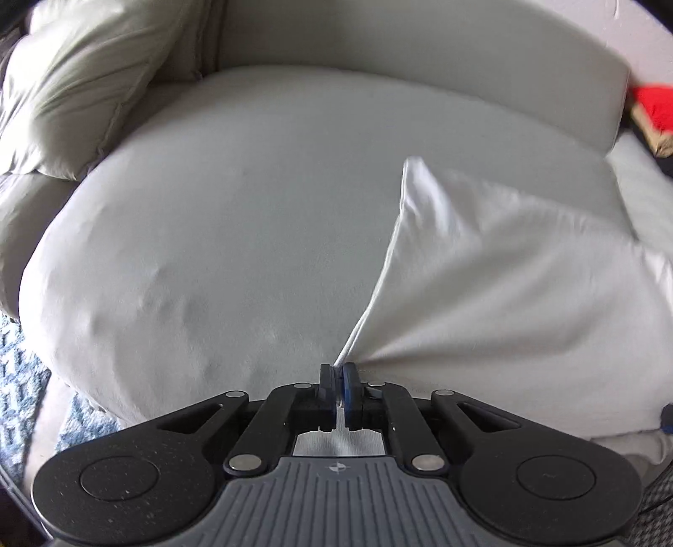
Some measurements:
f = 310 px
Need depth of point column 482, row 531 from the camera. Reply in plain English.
0.041m, roughly.
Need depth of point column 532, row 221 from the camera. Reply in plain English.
0.303m, roughly.
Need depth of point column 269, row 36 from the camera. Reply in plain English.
0.492m, roughly.
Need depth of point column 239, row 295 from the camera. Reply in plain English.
0.244m, roughly.
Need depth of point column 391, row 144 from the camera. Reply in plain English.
0.363m, roughly.
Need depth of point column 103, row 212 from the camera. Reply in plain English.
0.294m, roughly.
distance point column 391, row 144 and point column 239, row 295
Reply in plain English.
The distance is about 0.268m.
